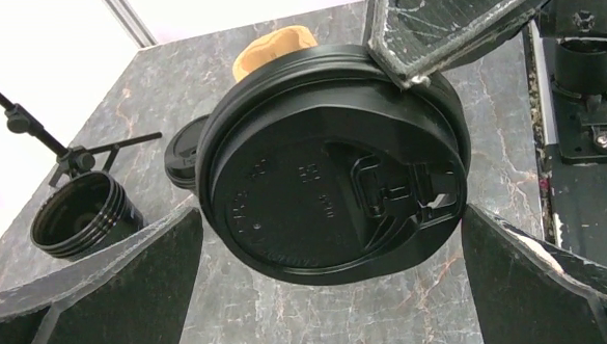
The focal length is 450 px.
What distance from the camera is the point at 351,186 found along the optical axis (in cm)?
13.4

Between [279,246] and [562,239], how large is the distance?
0.300 meters

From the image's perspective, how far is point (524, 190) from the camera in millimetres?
391

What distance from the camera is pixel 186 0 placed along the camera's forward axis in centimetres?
83.4

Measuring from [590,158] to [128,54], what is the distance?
833 millimetres

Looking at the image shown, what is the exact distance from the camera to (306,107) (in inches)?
4.55

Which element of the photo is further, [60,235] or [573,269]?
[60,235]

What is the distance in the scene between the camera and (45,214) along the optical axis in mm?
458

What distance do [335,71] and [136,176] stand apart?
57.2 cm

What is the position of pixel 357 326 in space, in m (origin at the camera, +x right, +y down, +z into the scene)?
(0.046, 0.129, 0.374)

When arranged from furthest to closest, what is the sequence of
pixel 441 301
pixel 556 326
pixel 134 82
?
pixel 134 82 > pixel 441 301 > pixel 556 326

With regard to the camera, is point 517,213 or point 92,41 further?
point 92,41

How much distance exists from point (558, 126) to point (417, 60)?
36.2 cm

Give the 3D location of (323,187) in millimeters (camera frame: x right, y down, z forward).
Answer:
(6, 5, 133)

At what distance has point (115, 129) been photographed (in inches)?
29.31

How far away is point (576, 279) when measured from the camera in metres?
0.082

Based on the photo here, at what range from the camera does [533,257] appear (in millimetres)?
95

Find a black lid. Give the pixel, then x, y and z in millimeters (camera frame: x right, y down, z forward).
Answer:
(304, 191), at (1, 6, 134)
